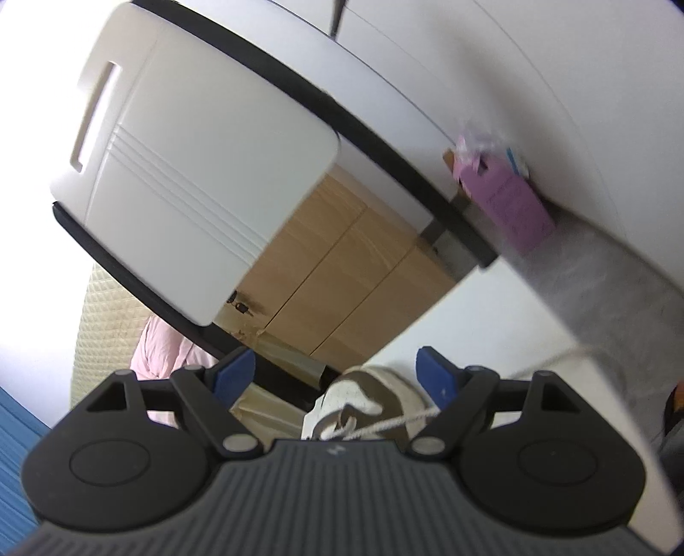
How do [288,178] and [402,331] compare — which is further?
[402,331]

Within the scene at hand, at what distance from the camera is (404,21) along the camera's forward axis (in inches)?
16.50

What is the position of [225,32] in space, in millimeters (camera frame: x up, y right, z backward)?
(225, -100, -220)

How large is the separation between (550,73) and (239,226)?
41.5cm

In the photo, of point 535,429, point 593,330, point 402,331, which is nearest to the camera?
point 535,429

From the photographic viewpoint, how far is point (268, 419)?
705 millimetres

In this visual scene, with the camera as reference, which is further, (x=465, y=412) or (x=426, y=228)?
(x=426, y=228)

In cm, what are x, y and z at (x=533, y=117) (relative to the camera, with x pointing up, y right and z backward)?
(25.8, 32.6, -39.9)

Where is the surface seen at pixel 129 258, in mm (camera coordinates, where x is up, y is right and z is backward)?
(22, -268, -356)

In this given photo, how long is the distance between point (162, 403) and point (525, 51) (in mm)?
459

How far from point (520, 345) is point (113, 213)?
458 millimetres

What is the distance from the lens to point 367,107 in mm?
962

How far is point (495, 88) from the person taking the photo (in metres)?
0.420

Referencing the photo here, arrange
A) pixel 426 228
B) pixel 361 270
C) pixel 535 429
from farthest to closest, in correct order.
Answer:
1. pixel 426 228
2. pixel 361 270
3. pixel 535 429

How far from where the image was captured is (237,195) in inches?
11.96

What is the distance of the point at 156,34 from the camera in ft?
0.728

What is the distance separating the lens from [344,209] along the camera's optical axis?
65.8cm

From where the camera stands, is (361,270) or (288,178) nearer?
(288,178)

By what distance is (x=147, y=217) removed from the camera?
325 millimetres

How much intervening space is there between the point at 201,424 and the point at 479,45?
51.2 centimetres

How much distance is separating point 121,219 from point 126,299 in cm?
95.0

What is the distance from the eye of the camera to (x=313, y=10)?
647mm

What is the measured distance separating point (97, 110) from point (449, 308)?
47.6cm
